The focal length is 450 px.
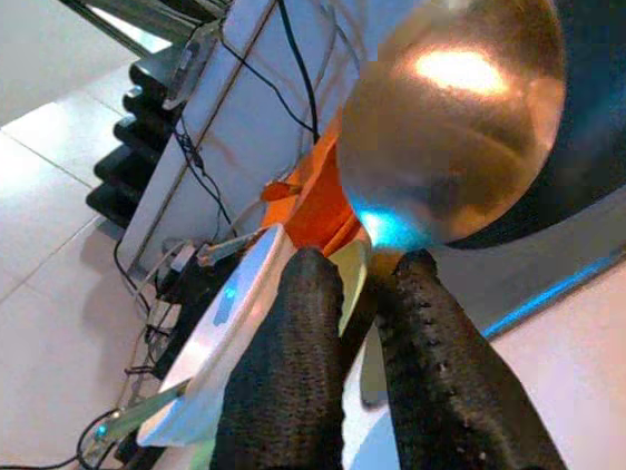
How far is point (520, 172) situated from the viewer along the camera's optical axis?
10.5 centimetres

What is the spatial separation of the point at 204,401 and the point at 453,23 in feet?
0.679

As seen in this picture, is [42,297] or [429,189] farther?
[42,297]

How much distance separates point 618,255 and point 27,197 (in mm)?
1018

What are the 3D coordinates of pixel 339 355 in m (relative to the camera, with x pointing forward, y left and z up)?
(0.070, -0.004, -0.019)

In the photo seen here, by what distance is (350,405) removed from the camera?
0.759 feet

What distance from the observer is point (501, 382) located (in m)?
0.063

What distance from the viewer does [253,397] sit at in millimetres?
63

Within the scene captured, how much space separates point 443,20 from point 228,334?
174mm

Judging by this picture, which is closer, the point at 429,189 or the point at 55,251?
the point at 429,189

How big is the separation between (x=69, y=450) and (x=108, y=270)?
1.100 ft

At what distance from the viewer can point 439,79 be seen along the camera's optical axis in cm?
10.2

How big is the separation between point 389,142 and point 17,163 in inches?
41.21

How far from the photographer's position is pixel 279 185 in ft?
1.157

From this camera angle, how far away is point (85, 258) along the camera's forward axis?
88.0cm

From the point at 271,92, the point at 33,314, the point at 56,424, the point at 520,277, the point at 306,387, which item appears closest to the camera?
the point at 306,387

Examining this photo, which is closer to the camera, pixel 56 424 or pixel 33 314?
pixel 56 424

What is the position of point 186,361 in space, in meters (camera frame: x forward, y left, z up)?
(0.364, 0.102, -0.103)

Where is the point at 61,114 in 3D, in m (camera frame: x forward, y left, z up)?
(1.067, 0.596, 0.287)

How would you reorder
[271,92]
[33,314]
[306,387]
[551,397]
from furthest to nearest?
[33,314] > [271,92] > [551,397] > [306,387]

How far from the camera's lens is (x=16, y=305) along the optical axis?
77.5 cm

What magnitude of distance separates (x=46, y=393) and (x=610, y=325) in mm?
805

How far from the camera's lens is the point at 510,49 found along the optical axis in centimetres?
9.7
